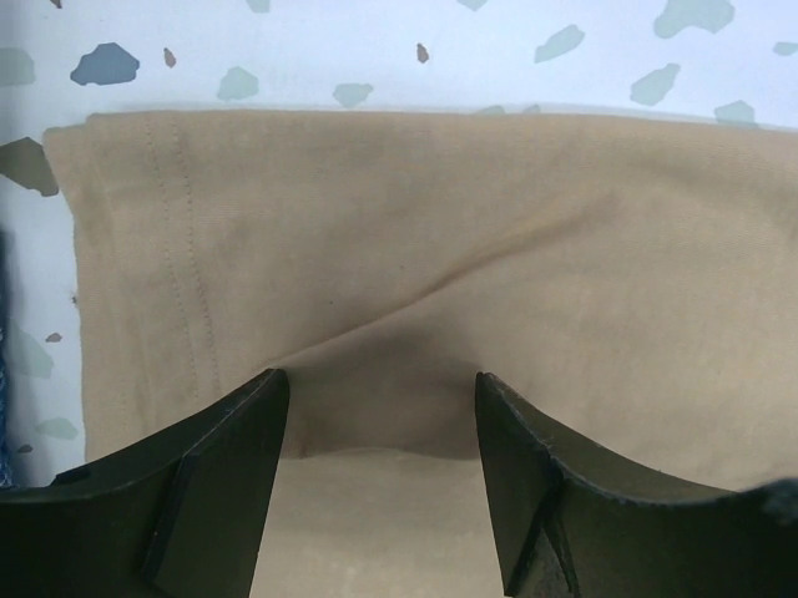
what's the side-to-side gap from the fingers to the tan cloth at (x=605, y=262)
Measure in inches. right by 2.8
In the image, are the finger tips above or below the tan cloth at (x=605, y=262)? below
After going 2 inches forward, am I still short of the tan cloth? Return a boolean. false
